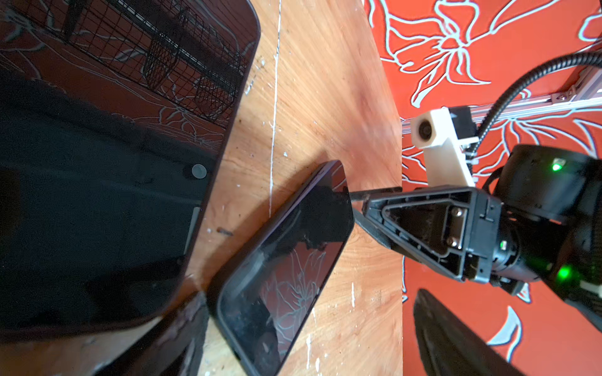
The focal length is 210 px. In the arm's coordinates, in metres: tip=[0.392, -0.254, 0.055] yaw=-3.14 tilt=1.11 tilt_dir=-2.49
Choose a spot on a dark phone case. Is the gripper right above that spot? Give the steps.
Dark phone case: pixel (251, 246)
Spot straight below the gripper: (253, 289)
Offset right in the image: about 0.002 m
Offset up in the image: about 0.020 m
Image right, in the arm's axes = (cos(yaw), sin(yaw)) = (cos(-3.14), sin(-3.14)) = (-1.000, -0.002)
Image up, in the arm's axes = (-sin(yaw), cos(yaw)) = (0.002, -1.000)
Move = offset right * image right + offset up * image up = 0.002 * (-1.000, -0.002) + 0.020 * (0.002, -1.000) = (-0.002, -0.020) m
Goal = tip + move = (0.392, -0.254) + (-0.002, -0.020) = (0.390, -0.274) m
Length of the move = sqrt((-0.002)^2 + (-0.020)^2) = 0.02010 m
Lined up (within 0.02 m)? 0.02010 >= 0.02, so no
